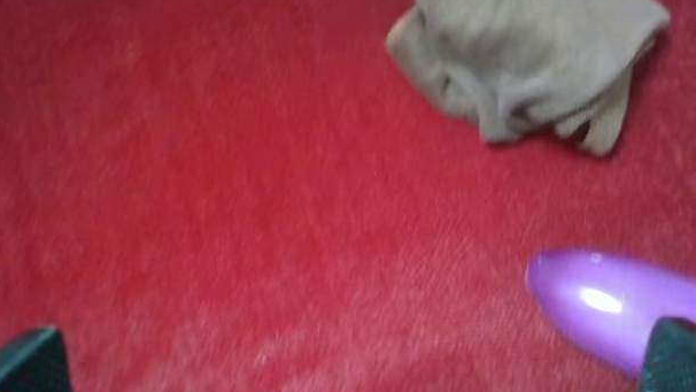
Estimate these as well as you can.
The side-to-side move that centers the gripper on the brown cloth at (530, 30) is 8.1 centimetres right.
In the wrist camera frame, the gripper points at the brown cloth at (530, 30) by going up.
